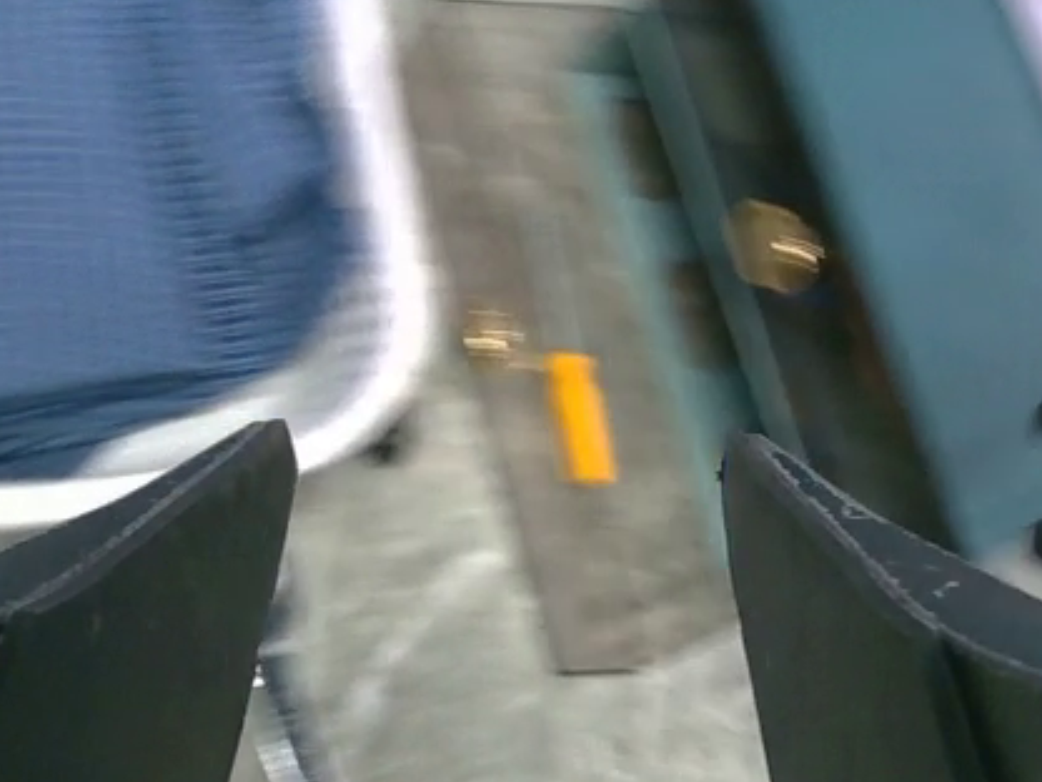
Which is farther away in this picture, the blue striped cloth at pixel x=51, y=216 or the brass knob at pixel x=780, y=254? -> brass knob
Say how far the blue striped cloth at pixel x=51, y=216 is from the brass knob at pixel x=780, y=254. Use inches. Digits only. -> 12.1
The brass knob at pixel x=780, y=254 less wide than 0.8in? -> No.
